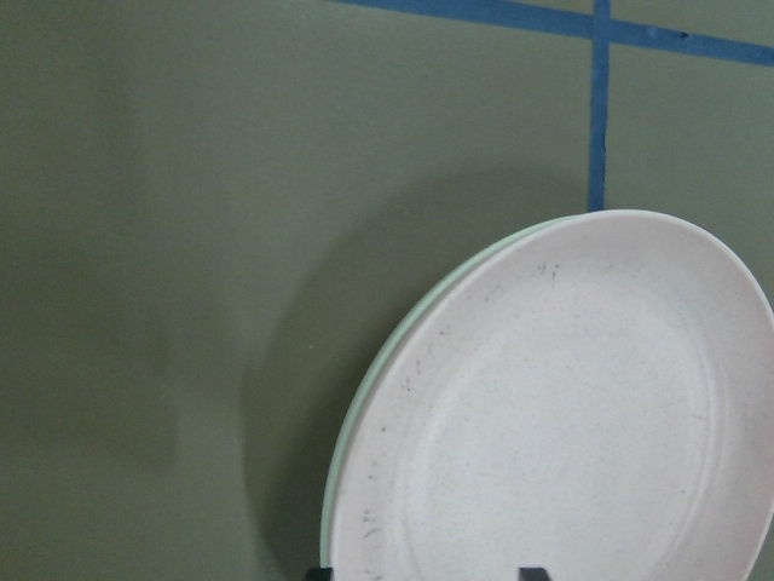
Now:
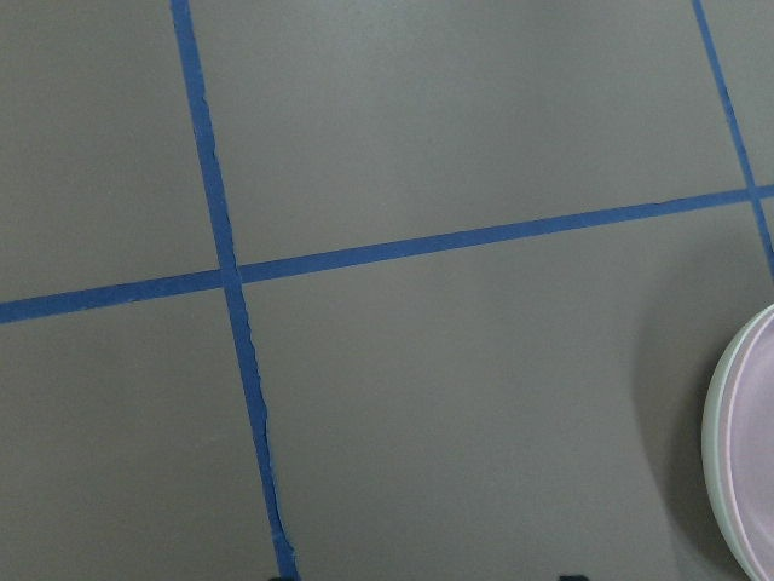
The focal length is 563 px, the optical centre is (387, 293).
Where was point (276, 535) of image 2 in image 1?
out of view
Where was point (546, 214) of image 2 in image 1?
out of view
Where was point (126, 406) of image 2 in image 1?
out of view
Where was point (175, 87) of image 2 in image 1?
out of view
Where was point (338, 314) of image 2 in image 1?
out of view
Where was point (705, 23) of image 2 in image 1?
out of view
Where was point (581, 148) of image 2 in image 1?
out of view
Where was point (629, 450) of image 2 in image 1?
[193, 435]
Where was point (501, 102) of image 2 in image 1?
out of view
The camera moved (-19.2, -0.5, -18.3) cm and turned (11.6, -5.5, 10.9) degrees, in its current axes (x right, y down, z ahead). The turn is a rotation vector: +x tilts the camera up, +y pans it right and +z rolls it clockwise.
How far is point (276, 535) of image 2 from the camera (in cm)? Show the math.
Same point in image 1: out of view, so can't triangulate
Estimated depth ~ 29.1 cm
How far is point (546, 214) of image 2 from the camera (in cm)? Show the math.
Same point in image 1: out of view, so can't triangulate
Estimated depth ~ 37.4 cm
